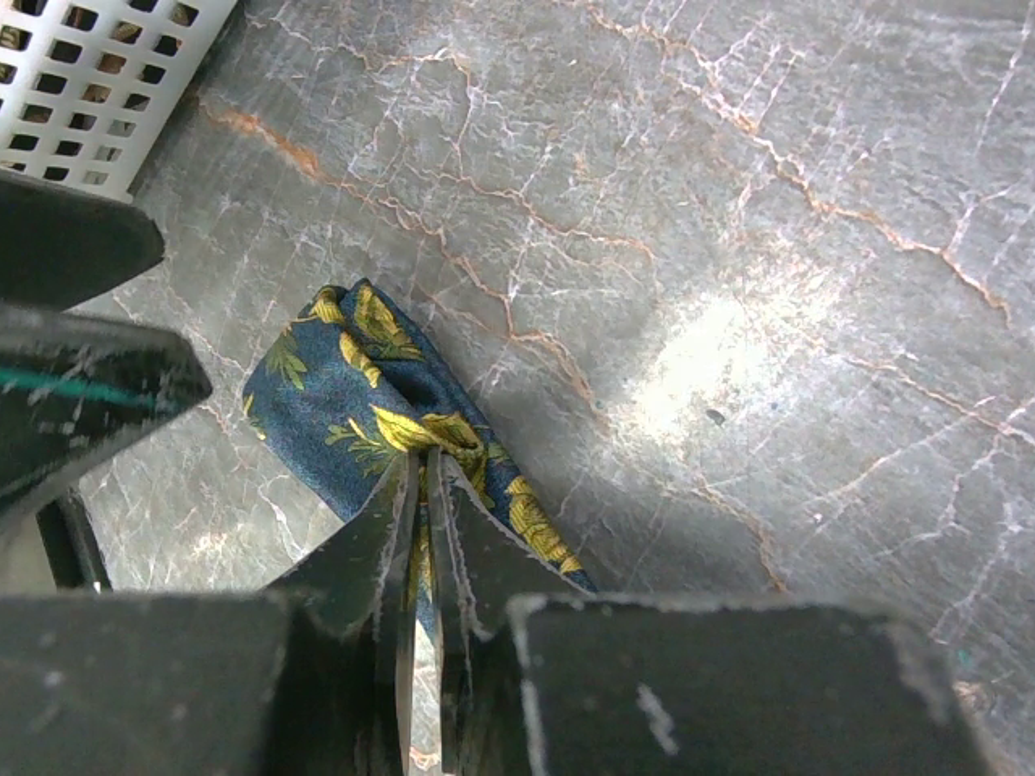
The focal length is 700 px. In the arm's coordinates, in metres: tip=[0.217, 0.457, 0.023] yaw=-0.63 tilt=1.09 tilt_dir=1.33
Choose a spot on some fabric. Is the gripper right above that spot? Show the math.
Fabric: pixel (356, 396)
Where the gripper would land: (462, 466)
Gap right in the picture ~ -0.011 m
Gap up in the picture ~ 0.015 m
Picture right, in the arm's axes = (cos(yaw), sin(yaw)) = (cos(-0.63), sin(-0.63)) = (0.808, -0.589)
Picture up, in the arm's axes = (-sin(yaw), cos(yaw)) = (0.589, 0.808)
Move = gap right * picture right + gap up * picture up = -0.011 * (0.808, -0.589) + 0.015 * (0.589, 0.808) = (0.000, 0.019) m
Goal = tip + move = (0.217, 0.457) + (0.000, 0.019) = (0.217, 0.476) m
Length of the move = sqrt(0.000**2 + 0.019**2) = 0.019 m
Lined up (within 0.02 m)? 0.019 < 0.02, so yes
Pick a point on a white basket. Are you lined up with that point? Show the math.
White basket: pixel (33, 84)
Where the gripper would land: (462, 466)
Gap right in the picture ~ -0.102 m
Gap up in the picture ~ 0.100 m
Picture right, in the arm's axes = (cos(yaw), sin(yaw)) = (cos(-0.63), sin(-0.63)) = (0.808, -0.589)
Picture up, in the arm's axes = (-sin(yaw), cos(yaw)) = (0.589, 0.808)
Move = gap right * picture right + gap up * picture up = -0.102 * (0.808, -0.589) + 0.100 * (0.589, 0.808) = (-0.024, 0.141) m
Goal = tip + move = (0.217, 0.457) + (-0.024, 0.141) = (0.193, 0.598) m
Length of the move = sqrt((-0.024)**2 + 0.141**2) = 0.143 m
Lined up (within 0.02 m)? 0.143 >= 0.02, so no
